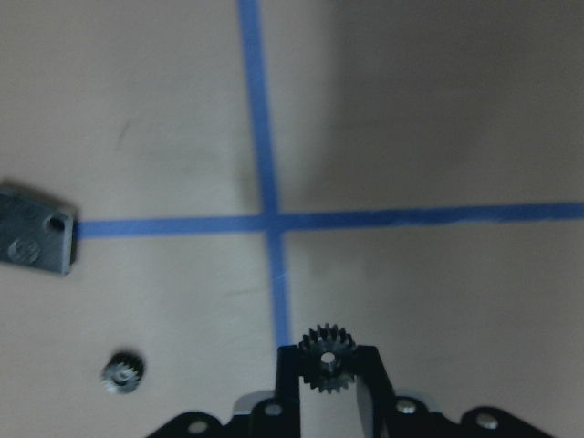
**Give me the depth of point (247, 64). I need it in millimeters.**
204

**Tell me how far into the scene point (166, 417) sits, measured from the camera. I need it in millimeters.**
262

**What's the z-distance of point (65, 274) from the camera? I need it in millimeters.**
227

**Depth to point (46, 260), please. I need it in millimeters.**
224

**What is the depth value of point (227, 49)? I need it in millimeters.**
202

